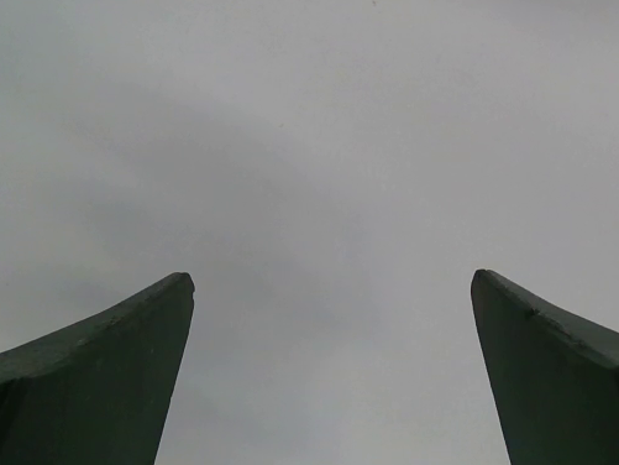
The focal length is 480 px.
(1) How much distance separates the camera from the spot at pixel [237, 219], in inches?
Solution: About 10.9in.
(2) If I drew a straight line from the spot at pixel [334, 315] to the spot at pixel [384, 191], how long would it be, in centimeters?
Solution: About 7.8cm.
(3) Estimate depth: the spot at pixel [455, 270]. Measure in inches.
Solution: About 11.1in.
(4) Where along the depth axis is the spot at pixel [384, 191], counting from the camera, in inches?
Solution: About 11.1in.
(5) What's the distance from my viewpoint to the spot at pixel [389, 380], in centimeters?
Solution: About 28.1cm.
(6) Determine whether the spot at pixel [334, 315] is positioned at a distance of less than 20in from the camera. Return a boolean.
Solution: True
